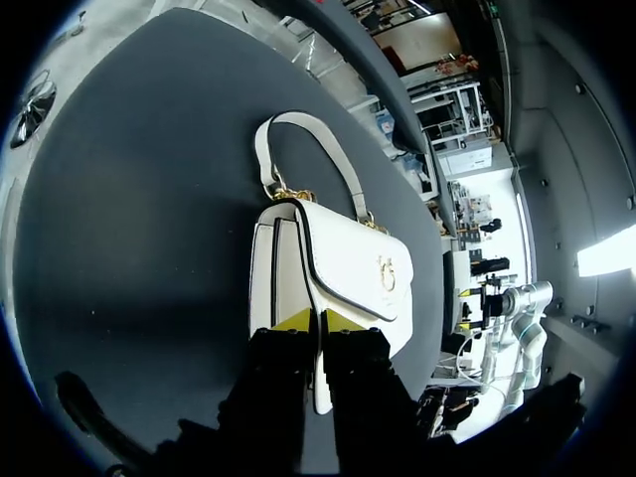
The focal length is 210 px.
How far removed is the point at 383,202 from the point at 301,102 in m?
0.216

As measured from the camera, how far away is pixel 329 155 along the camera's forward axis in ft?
0.799

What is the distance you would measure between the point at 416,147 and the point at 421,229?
0.777 metres

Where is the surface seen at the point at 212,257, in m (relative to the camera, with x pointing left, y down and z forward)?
(0.069, 0.014, 0.125)

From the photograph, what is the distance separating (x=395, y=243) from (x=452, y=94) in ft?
12.467

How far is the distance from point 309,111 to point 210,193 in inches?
6.76

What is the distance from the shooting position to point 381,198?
1.149 ft

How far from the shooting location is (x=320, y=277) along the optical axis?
0.367 feet

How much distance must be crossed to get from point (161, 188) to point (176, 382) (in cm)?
12.3

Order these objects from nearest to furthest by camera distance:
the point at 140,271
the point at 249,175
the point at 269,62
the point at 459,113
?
the point at 140,271, the point at 249,175, the point at 269,62, the point at 459,113

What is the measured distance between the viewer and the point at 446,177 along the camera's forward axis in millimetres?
4703

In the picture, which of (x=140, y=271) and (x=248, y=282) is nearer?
(x=140, y=271)

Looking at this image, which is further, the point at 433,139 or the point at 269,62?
the point at 433,139

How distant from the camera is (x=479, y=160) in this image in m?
3.774

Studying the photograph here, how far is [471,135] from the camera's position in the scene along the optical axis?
3.383m

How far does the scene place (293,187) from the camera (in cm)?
19.2

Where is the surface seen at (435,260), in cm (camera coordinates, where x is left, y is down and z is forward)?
(-45.8, 9.6, 72.4)

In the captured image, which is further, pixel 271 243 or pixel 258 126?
pixel 258 126

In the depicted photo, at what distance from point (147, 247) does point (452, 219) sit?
102.60 inches

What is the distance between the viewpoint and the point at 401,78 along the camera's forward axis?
2.513m

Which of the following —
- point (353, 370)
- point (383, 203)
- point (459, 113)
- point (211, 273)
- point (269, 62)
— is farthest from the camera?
point (459, 113)

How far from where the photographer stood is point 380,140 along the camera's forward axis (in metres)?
2.749

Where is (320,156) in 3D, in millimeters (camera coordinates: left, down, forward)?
(-3, -92, 232)
